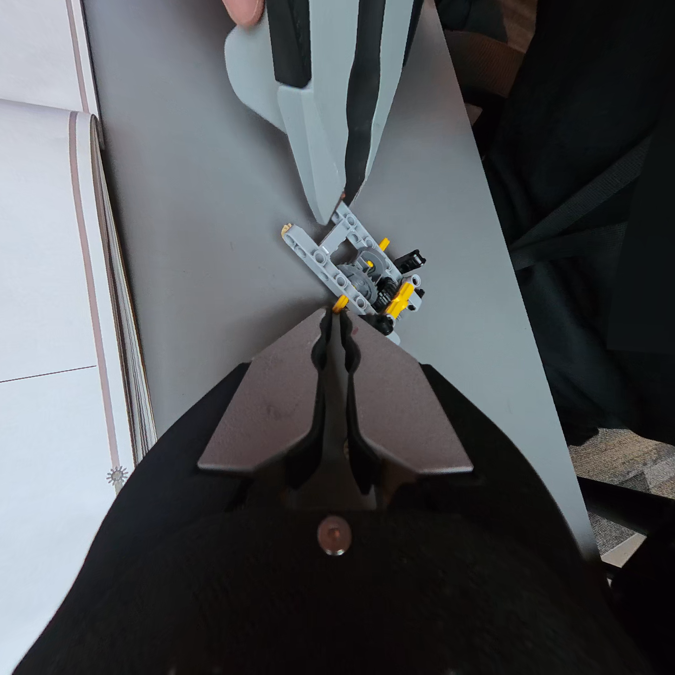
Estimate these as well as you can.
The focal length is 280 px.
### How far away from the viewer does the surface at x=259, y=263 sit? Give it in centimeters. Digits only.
15.3

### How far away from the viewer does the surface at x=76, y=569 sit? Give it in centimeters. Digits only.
9.5

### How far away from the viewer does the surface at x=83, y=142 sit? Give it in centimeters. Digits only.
11.7

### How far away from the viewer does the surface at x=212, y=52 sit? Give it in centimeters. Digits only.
17.5

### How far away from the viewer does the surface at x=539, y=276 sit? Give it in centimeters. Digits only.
23.8

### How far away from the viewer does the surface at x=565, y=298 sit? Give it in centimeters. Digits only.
23.1

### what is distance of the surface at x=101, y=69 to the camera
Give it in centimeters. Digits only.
14.7

